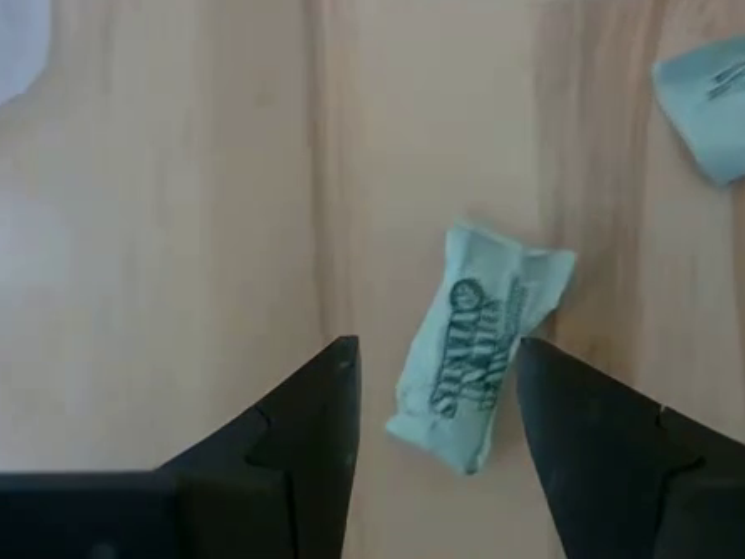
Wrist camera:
Q: Compute the displacement from the fingertips to the green packet at (504, 276) in the end-effector frame.
A: right 17 mm / up 8 mm / forward 26 mm
